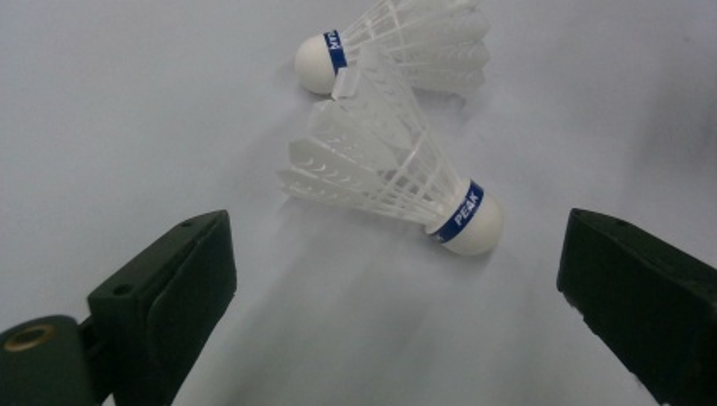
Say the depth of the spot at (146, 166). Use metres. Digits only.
0.146
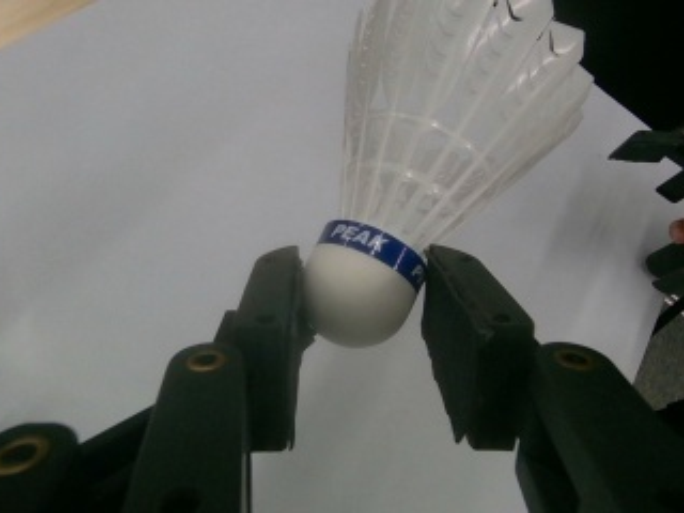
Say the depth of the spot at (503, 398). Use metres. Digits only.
0.077
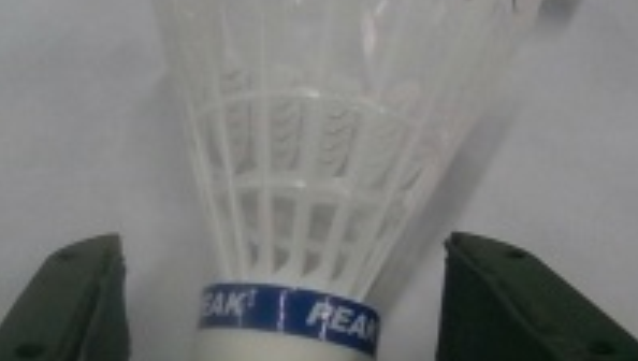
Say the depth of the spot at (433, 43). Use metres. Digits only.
0.086
